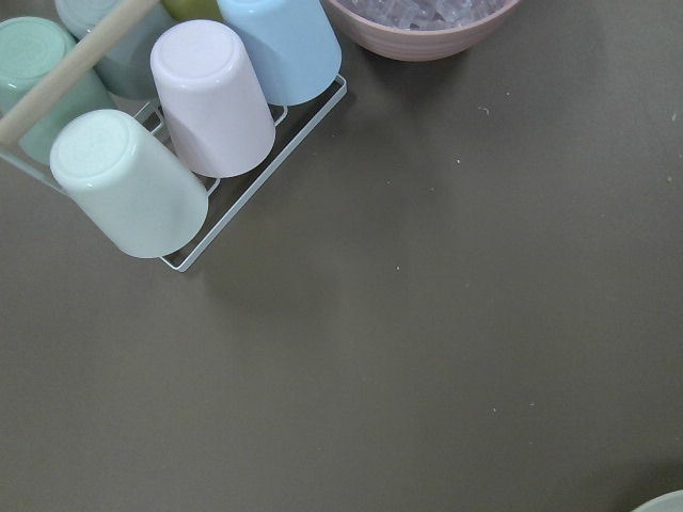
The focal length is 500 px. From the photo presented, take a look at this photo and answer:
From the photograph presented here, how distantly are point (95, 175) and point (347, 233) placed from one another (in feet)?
0.698

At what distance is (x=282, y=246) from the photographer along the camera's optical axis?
437 millimetres

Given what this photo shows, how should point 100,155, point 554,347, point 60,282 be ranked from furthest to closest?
1. point 60,282
2. point 554,347
3. point 100,155

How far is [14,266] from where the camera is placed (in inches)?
17.64

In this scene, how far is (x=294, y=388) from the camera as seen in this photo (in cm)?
41.3

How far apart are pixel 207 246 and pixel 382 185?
16.5 cm

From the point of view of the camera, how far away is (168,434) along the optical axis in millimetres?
412

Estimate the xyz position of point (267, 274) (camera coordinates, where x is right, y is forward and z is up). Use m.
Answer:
(-0.065, 0.433, -0.014)

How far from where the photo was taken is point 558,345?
408mm

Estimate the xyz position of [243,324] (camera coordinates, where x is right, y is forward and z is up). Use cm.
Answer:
(-8.4, 42.6, -5.7)

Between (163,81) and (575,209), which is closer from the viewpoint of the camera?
(163,81)

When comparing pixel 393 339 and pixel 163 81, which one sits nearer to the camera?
pixel 163 81

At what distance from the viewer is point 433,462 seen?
1.300 feet

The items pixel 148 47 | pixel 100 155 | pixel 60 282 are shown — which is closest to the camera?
pixel 100 155

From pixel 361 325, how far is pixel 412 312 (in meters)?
0.045

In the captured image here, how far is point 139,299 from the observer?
0.436 meters

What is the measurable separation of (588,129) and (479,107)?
0.321 feet

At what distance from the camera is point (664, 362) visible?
0.401 meters

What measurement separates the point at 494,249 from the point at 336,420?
0.197 m

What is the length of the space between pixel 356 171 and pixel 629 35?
0.283 m

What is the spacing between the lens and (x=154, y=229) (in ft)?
1.074

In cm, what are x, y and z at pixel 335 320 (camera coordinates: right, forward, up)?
(-0.5, 42.2, -5.2)
